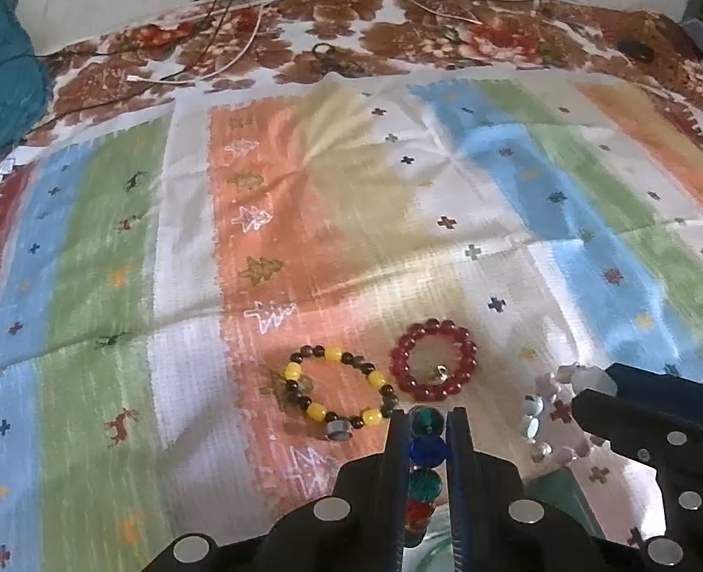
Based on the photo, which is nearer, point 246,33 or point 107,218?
point 107,218

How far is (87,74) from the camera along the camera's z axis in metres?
0.704

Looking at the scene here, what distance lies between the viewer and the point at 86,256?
0.427 meters

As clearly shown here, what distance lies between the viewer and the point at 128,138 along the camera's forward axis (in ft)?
1.892

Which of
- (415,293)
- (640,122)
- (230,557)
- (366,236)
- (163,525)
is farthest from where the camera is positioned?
(640,122)

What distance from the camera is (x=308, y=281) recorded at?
1.319 feet

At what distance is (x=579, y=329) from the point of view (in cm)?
36.8

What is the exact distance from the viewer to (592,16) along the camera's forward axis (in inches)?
35.28

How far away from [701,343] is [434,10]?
828 millimetres

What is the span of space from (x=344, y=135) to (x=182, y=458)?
0.429 metres

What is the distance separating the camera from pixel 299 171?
51.5 centimetres

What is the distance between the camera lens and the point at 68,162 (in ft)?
1.812

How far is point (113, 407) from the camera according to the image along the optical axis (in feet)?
1.039

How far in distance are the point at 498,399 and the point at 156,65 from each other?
2.621ft

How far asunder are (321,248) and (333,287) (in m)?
0.054

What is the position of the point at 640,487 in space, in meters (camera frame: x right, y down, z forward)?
(0.204, 0.145, 0.253)

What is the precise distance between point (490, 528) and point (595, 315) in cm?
37.0

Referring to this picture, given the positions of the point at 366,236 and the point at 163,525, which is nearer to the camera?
the point at 163,525

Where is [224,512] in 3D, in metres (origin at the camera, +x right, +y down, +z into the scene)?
(-0.089, 0.146, 0.264)

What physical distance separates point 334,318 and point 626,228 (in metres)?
0.359

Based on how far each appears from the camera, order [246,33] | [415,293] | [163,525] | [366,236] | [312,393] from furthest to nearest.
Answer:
1. [246,33]
2. [366,236]
3. [415,293]
4. [312,393]
5. [163,525]

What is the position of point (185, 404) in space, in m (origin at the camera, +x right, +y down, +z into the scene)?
(-0.128, 0.087, 0.320)

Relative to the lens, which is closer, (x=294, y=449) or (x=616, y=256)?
(x=294, y=449)
